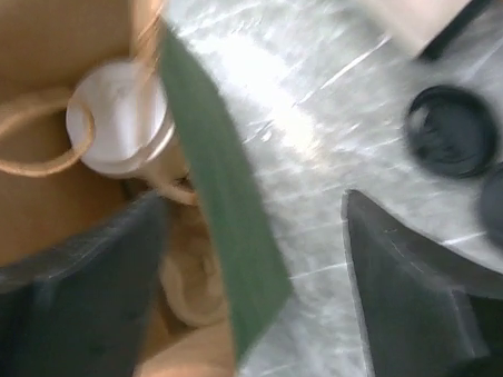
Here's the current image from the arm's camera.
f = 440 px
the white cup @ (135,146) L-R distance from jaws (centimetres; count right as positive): -9
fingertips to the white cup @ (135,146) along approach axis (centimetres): 11
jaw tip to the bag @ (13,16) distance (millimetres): 191
